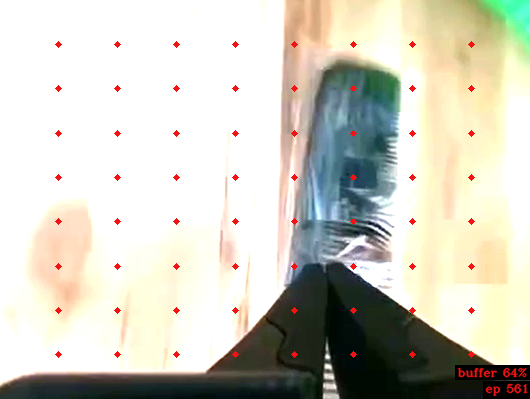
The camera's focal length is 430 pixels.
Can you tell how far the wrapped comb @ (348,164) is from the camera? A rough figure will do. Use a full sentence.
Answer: The range from the camera to the wrapped comb @ (348,164) is 136mm.
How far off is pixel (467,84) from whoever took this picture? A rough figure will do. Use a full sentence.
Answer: The distance from the camera to pixel (467,84) is 154mm.
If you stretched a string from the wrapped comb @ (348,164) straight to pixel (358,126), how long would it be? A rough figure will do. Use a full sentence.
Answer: The wrapped comb @ (348,164) and pixel (358,126) sit about 13mm from each other.
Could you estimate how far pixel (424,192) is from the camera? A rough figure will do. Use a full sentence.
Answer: The distance from the camera to pixel (424,192) is 146mm.
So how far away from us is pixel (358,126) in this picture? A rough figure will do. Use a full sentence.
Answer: From where the picture was taken, pixel (358,126) is about 138mm away.
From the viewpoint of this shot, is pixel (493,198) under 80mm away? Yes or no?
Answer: no
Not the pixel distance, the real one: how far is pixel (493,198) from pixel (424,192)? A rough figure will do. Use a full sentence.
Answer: The segment joining pixel (493,198) and pixel (424,192) has a length of 27mm.
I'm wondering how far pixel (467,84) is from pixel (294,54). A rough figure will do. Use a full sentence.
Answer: Taking depth into account, pixel (294,54) and pixel (467,84) are 64mm apart.
